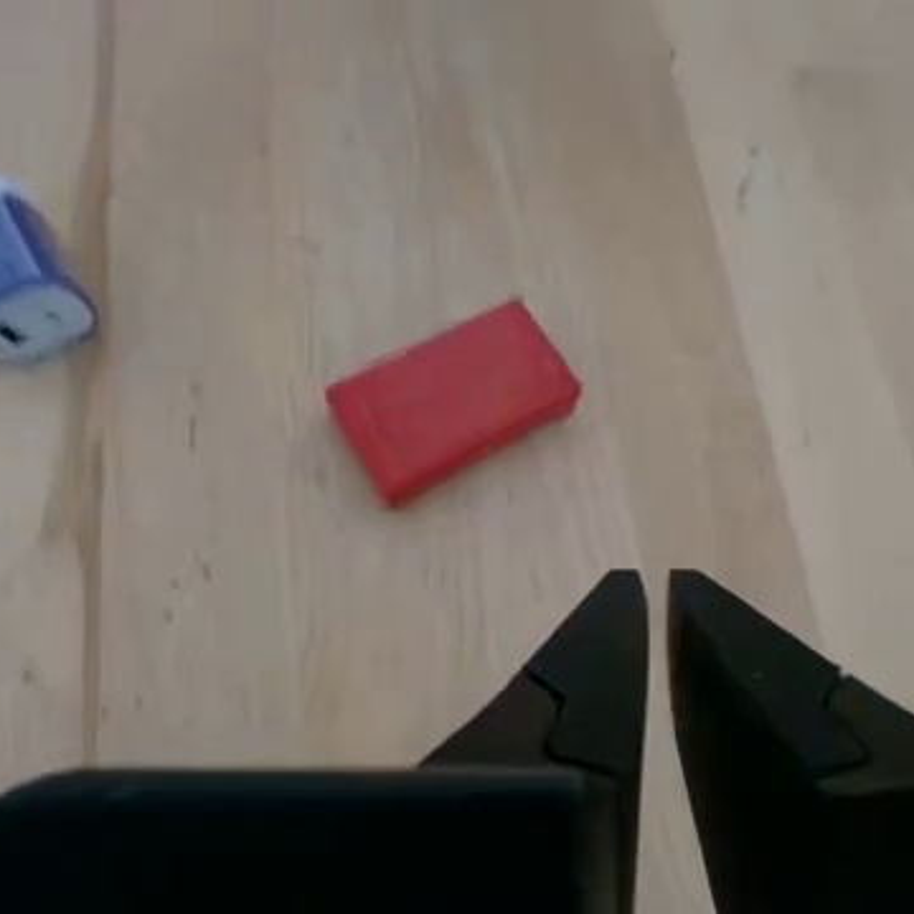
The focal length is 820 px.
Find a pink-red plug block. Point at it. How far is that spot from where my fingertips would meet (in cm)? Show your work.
Where the fingertips would meet: pixel (651, 600), depth: about 10.9 cm
Pink-red plug block: pixel (453, 397), depth: about 22.1 cm
Forward = object depth - fingertip depth = 22.1 - 10.9 = 11.2 cm
Right of the fingertips: about -4.2 cm
Down from the fingertips: about -3.6 cm
Total distance = sqrt(forward^2 + right^2 + down^2) = sqrt(11.2^2 + (-4.2)^2 + (-3.6)^2) = 12.5 cm
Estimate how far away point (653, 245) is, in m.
0.271
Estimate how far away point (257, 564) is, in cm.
21.2
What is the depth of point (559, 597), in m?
0.224
